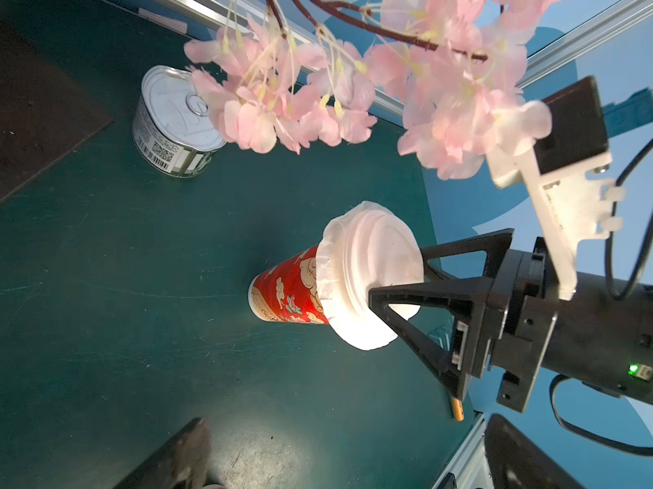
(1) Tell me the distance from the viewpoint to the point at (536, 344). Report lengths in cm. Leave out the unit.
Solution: 12.4
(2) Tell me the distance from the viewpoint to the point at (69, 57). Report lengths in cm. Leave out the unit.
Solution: 28.0
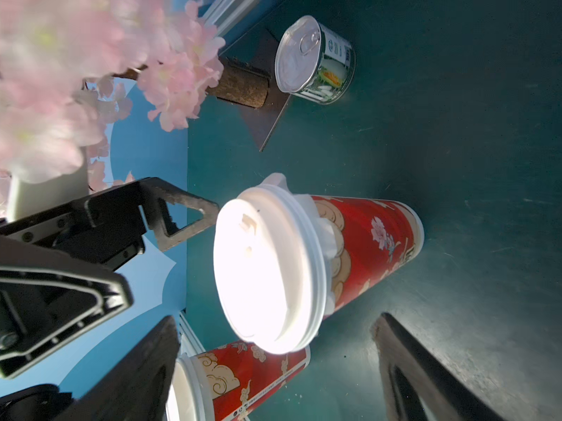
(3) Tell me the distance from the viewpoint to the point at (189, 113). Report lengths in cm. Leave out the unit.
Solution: 18.6
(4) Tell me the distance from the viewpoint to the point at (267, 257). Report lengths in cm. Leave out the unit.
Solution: 12.3
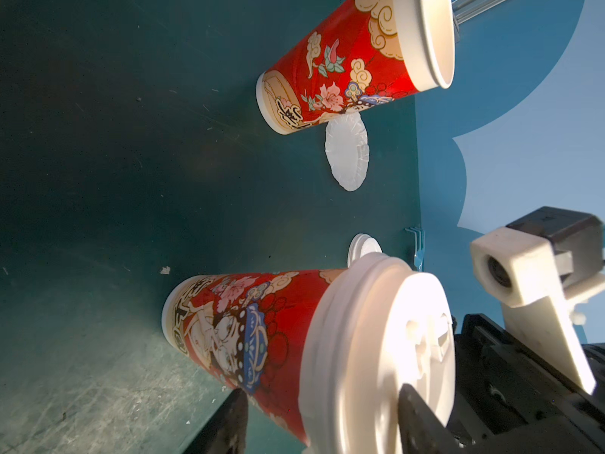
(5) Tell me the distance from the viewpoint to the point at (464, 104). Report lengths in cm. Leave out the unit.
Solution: 61.8
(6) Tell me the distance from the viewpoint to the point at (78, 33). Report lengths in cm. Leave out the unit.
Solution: 17.6
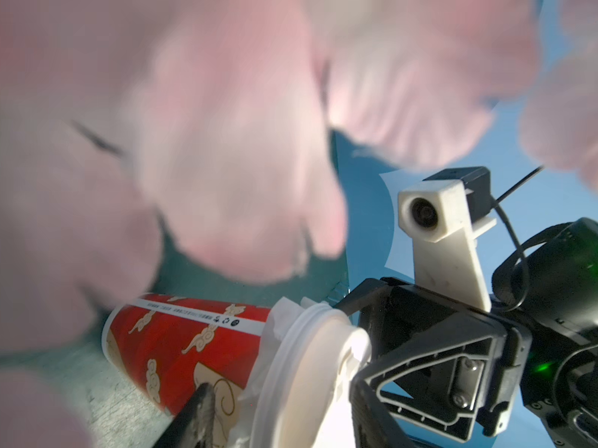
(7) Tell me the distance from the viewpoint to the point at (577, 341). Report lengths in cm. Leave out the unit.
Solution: 17.1
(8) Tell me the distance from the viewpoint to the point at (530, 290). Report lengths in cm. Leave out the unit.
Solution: 19.1
